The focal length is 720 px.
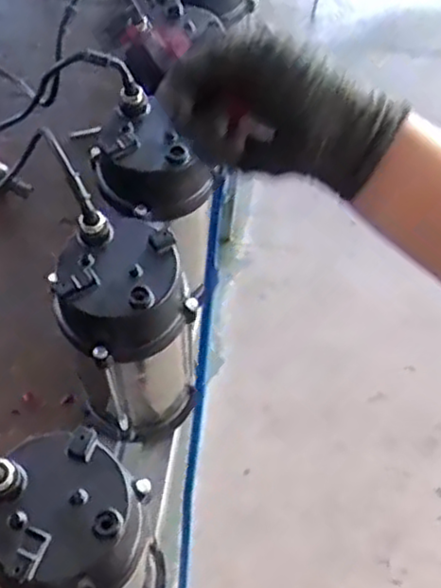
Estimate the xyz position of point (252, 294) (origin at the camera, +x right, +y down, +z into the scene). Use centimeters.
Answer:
(7.8, 0.0, 179.9)

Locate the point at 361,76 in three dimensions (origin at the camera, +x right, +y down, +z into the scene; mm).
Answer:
(464, -717, 2395)

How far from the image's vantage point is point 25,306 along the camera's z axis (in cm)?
96.0

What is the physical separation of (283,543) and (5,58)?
43.65 inches

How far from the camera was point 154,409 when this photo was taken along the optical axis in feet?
2.713

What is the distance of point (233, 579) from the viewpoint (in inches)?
58.30

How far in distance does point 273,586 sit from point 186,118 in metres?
1.251

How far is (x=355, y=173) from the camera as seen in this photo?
0.471m

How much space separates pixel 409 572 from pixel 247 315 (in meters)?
0.663

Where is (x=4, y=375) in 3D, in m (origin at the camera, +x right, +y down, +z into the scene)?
(-0.251, 0.095, 0.824)

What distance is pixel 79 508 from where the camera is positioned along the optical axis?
52.0 cm

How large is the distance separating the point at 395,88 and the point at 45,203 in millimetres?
1693

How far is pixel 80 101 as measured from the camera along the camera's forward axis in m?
1.005

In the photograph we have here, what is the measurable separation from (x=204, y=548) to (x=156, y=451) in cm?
76.7

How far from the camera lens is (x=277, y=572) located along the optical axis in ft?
4.950

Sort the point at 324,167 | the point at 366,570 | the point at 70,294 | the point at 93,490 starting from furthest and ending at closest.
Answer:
the point at 366,570 → the point at 70,294 → the point at 93,490 → the point at 324,167

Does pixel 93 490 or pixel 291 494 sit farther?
pixel 291 494

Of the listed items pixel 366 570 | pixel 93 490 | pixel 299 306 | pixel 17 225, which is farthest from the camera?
pixel 299 306

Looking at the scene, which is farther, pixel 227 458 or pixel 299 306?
pixel 299 306

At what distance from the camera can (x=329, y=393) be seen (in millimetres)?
1671

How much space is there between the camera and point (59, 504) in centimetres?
52.2

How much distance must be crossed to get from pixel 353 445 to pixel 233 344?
1.186ft

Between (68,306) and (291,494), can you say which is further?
(291,494)
